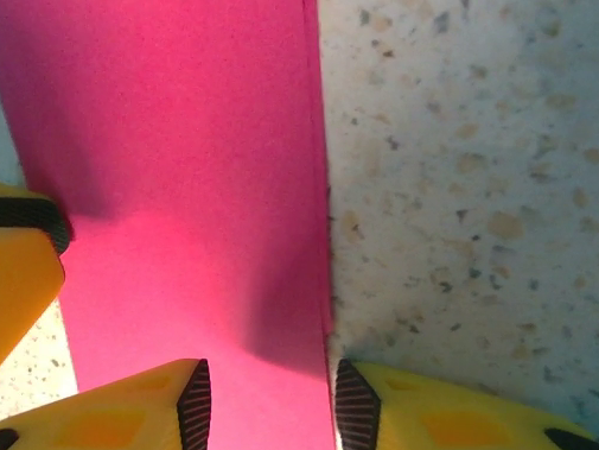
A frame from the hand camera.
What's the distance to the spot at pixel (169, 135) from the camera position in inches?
3.8 inches.
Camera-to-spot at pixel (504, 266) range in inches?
2.8 inches.
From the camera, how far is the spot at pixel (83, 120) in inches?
4.3 inches.
